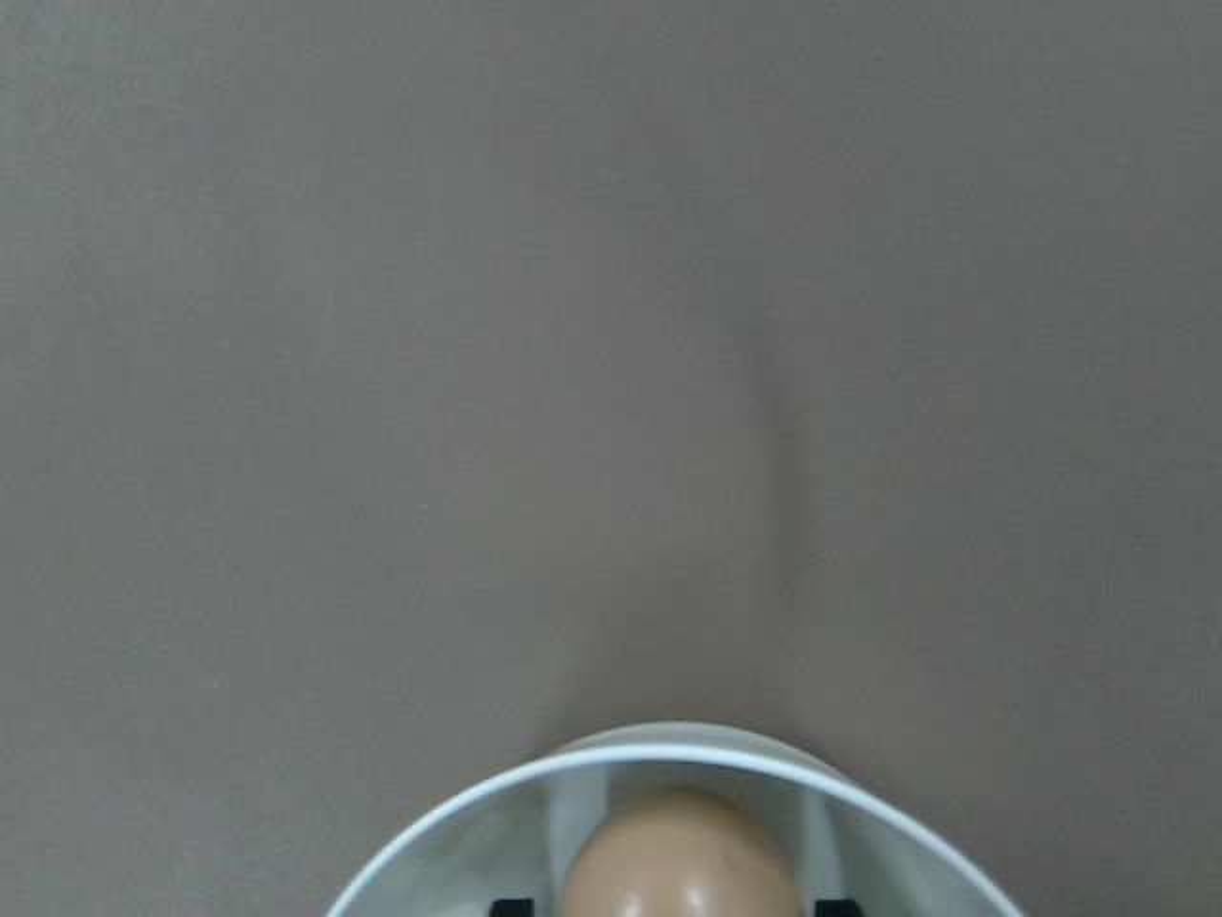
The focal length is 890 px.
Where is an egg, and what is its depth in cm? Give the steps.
Position in the image: (682, 860)
Endpoints: (581, 853), (778, 853)
Apparent size = 778 − 581 = 197 px
True size ≈ 3.4 cm
Depth = focal length × true size ÷ apparent size = 890 × 3.4 ÷ 197 = 15.4 cm
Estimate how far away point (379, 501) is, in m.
0.173
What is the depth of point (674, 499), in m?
0.166
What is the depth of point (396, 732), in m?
0.174
